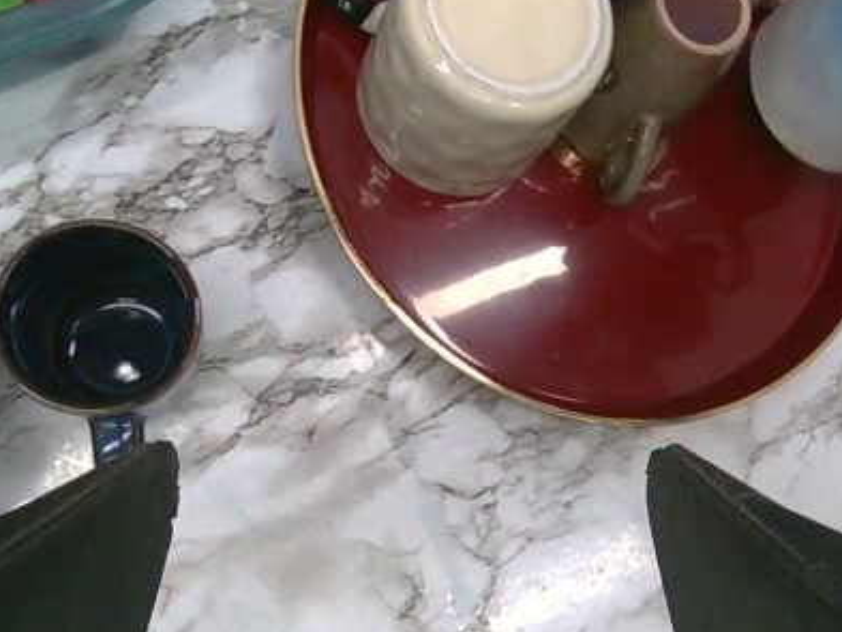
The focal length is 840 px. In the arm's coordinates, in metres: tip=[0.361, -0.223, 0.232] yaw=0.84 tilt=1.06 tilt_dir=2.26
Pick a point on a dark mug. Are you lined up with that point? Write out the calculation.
Dark mug: at (95, 318)
Going straight down, the gripper lands at: (294, 486)
Offset right in the picture ≈ -0.079 m
Offset up in the picture ≈ 0.063 m
Picture right, in the arm's axes = (cos(yaw), sin(yaw)) = (cos(0.84), sin(0.84)) = (0.667, 0.745)
Picture up, in the arm's axes = (-sin(yaw), cos(yaw)) = (-0.745, 0.667)
Move = offset right × picture right + offset up × picture up = -0.079 × (0.667, 0.745) + 0.063 × (-0.745, 0.667) = (-0.100, -0.017) m
Goal = tip + move = (0.361, -0.223) + (-0.100, -0.017) = (0.261, -0.240) m
Distance to move = √((-0.100)² + (-0.017)²) = 0.101 m
Lined up (within 0.02 m)? 0.101 ≥ 0.02, so no
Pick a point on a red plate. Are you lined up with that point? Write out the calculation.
Red plate: at (609, 294)
Going straight down, the gripper lands at: (294, 486)
Offset right in the picture ≈ 0.143 m
Offset up in the picture ≈ 0.089 m
Picture right, in the arm's axes = (cos(yaw), sin(yaw)) = (cos(0.84), sin(0.84)) = (0.667, 0.745)
Picture up, in the arm's axes = (-sin(yaw), cos(yaw)) = (-0.745, 0.667)
Move = offset right × picture right + offset up × picture up = 0.143 × (0.667, 0.745) + 0.089 × (-0.745, 0.667) = (0.029, 0.166) m
Goal = tip + move = (0.361, -0.223) + (0.029, 0.166) = (0.390, -0.057) m
Distance to move = √(0.029² + 0.166²) = 0.169 m
Lined up (within 0.02 m)? 0.169 ≥ 0.02, so no
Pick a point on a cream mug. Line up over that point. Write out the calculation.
Cream mug: at (480, 37)
Going straight down, the gripper lands at: (294, 486)
Offset right in the picture ≈ 0.052 m
Offset up in the picture ≈ 0.157 m
Picture right, in the arm's axes = (cos(yaw), sin(yaw)) = (cos(0.84), sin(0.84)) = (0.667, 0.745)
Picture up, in the arm's axes = (-sin(yaw), cos(yaw)) = (-0.745, 0.667)
Move = offset right × picture right + offset up × picture up = 0.052 × (0.667, 0.745) + 0.157 × (-0.745, 0.667) = (-0.082, 0.143) m
Goal = tip + move = (0.361, -0.223) + (-0.082, 0.143) = (0.279, -0.080) m
Distance to move = √((-0.082)² + 0.143²) = 0.165 m
Already lined up (within 0.02 m)? 0.165 ≥ 0.02, so no
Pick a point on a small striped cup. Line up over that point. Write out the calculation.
Small striped cup: at (665, 50)
Going straight down, the gripper lands at: (294, 486)
Offset right in the picture ≈ 0.129 m
Offset up in the picture ≈ 0.166 m
Picture right, in the arm's axes = (cos(yaw), sin(yaw)) = (cos(0.84), sin(0.84)) = (0.667, 0.745)
Picture up, in the arm's axes = (-sin(yaw), cos(yaw)) = (-0.745, 0.667)
Move = offset right × picture right + offset up × picture up = 0.129 × (0.667, 0.745) + 0.166 × (-0.745, 0.667) = (-0.038, 0.207) m
Goal = tip + move = (0.361, -0.223) + (-0.038, 0.207) = (0.323, -0.016) m
Distance to move = √((-0.038)² + 0.207²) = 0.210 m
Already lined up (within 0.02 m)? 0.210 ≥ 0.02, so no
